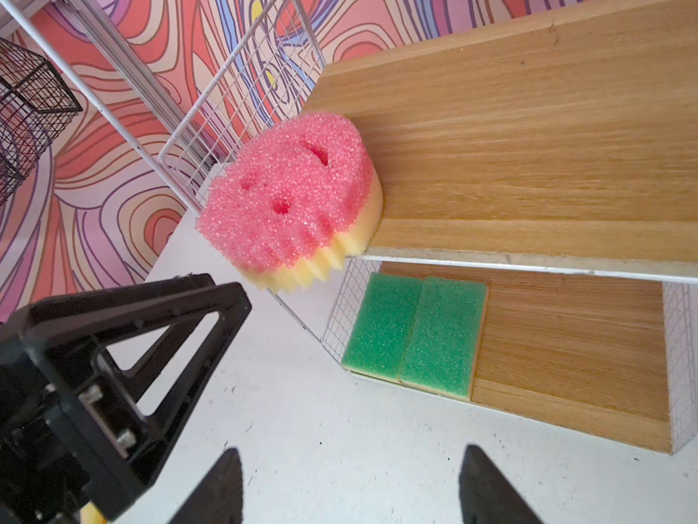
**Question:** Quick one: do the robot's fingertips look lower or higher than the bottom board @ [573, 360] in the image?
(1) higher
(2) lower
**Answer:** (2)

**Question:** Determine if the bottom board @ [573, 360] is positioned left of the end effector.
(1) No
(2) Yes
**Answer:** (1)

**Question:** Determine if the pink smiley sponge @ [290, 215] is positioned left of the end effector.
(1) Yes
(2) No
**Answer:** (1)

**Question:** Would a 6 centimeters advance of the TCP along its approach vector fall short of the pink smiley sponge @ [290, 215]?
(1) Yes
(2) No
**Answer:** (1)

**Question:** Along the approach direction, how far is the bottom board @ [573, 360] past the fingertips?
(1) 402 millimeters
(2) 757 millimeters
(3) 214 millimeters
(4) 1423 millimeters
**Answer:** (3)

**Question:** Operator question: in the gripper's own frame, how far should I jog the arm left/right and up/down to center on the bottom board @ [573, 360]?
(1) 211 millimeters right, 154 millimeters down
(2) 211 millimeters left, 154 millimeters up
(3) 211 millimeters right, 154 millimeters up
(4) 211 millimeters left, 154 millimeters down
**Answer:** (1)

